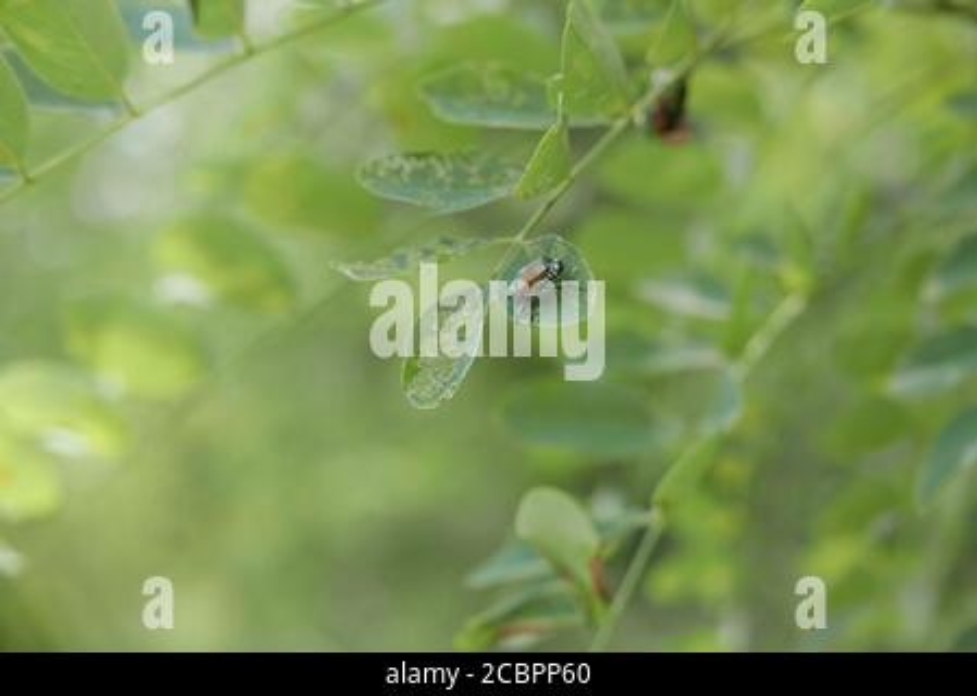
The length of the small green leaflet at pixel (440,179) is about 3.2 cm.
